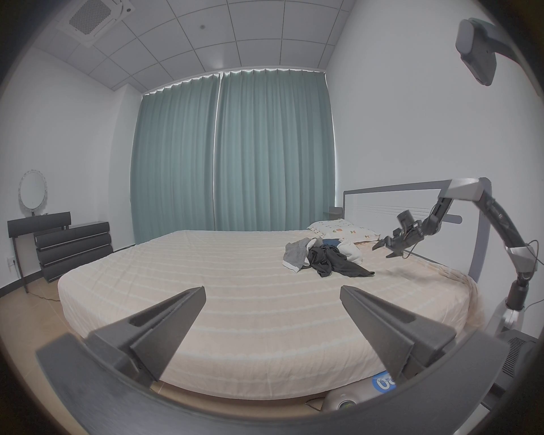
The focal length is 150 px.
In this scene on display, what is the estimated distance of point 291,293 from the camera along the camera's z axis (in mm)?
505

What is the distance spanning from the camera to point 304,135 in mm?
1885

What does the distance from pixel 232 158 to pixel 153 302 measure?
190.0cm

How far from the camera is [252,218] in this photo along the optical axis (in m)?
2.01

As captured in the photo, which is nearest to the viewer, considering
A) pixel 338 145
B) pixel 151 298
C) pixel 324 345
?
pixel 324 345

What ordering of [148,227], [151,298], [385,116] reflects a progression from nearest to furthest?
[151,298] < [385,116] < [148,227]

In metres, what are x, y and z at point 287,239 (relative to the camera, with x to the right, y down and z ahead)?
(0.137, 0.195, 1.295)

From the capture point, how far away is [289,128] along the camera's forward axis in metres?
1.87

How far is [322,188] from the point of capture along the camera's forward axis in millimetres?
1996

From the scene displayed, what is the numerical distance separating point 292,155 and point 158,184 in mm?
2087

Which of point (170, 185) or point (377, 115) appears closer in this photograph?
point (377, 115)

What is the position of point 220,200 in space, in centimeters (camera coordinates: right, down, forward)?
(-71.6, -23.5, 198.1)

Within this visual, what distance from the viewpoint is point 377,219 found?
3.441 ft

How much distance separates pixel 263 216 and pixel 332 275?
1467 millimetres

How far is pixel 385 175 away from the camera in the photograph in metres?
0.95

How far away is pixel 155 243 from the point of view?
1071 millimetres

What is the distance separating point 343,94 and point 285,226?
1.93 metres

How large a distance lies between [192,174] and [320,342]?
2.27 meters

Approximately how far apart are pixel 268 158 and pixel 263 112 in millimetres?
709

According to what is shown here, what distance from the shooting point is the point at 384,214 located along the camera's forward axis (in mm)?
970

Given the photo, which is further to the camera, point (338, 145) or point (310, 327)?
point (338, 145)

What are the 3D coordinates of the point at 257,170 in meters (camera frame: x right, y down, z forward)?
(-0.190, -0.639, 1.936)
